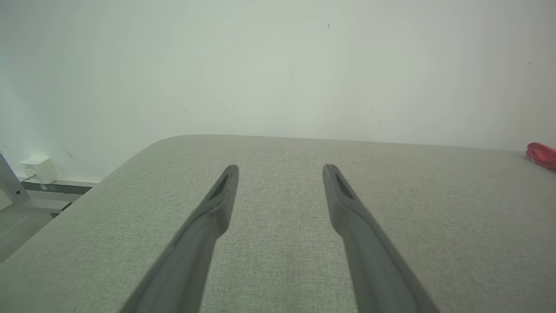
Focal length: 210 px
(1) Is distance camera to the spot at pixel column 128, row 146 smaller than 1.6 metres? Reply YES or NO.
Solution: YES
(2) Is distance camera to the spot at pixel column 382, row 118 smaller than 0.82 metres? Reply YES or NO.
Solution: YES
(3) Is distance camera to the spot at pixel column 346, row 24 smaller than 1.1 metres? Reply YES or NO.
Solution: YES
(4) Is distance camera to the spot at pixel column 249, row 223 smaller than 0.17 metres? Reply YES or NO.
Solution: NO
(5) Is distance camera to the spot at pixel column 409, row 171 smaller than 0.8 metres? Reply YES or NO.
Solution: YES
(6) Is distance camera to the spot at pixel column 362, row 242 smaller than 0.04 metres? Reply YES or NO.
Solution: NO
